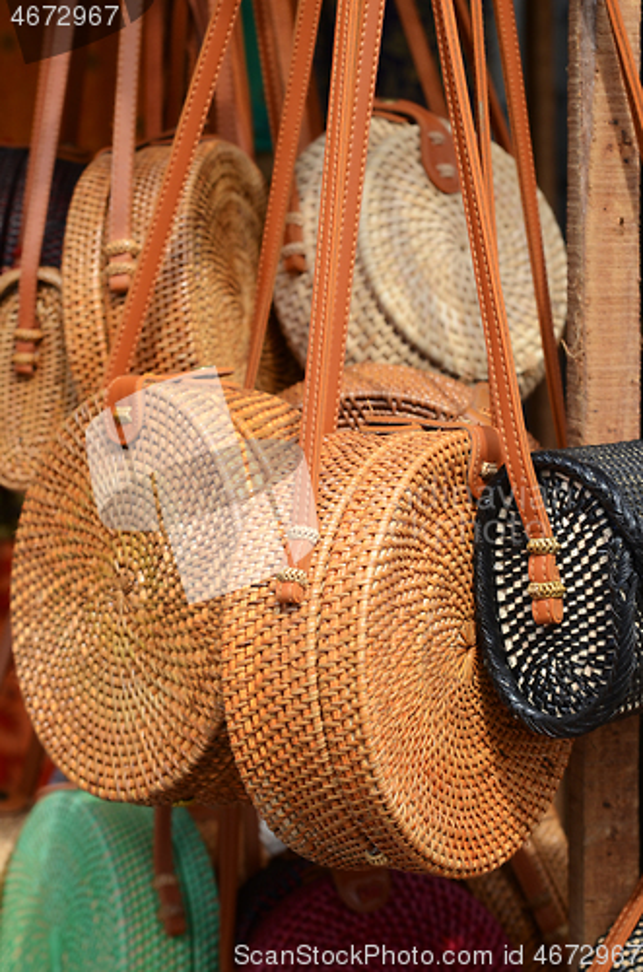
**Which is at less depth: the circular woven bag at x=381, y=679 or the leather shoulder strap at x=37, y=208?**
circular woven bag

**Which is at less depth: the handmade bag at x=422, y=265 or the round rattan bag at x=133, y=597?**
round rattan bag

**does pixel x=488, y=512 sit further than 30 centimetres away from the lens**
Yes

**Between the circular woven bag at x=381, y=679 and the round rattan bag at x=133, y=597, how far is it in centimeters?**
14.6

